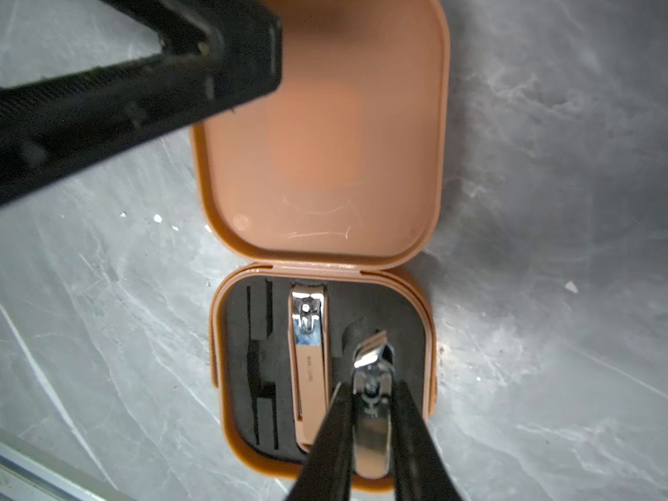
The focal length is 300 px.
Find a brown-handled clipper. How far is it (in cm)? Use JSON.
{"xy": [309, 298], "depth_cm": 13.8}
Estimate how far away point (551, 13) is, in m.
0.121
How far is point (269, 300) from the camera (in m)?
0.142
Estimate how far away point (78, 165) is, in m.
0.056
